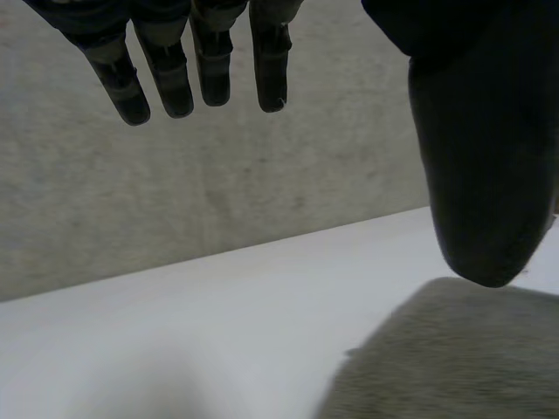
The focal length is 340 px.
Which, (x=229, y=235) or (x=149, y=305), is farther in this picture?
(x=229, y=235)

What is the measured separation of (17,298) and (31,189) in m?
0.176

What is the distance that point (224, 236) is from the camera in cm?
70.1

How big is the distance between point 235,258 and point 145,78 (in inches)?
13.88

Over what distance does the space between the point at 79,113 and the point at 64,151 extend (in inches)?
2.64

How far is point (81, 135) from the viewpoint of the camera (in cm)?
56.5

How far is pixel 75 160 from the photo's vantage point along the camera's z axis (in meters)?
0.564

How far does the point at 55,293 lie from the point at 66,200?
155 millimetres

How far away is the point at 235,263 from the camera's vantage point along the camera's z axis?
604mm

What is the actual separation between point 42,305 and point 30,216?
14.2 centimetres

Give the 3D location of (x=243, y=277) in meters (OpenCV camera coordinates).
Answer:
(-0.059, 0.103, 0.547)

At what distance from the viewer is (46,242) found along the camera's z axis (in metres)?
0.553

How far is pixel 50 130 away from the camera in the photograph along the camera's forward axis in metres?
0.543

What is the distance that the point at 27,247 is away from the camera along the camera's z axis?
1.778ft

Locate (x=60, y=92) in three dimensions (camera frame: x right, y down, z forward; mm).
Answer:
(-353, -194, 546)

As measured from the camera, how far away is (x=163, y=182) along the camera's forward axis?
2.082 feet

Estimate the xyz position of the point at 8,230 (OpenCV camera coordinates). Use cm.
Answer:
(-42.3, 2.7, 52.8)

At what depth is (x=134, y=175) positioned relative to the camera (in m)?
0.609

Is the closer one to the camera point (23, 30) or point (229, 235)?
point (23, 30)
